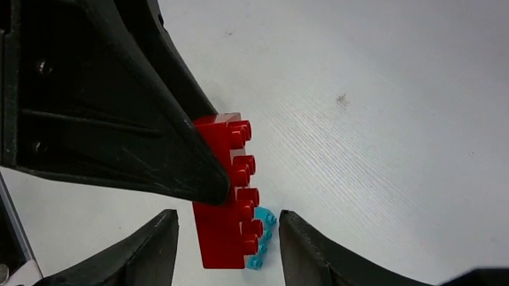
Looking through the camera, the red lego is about 15 centimeters away.
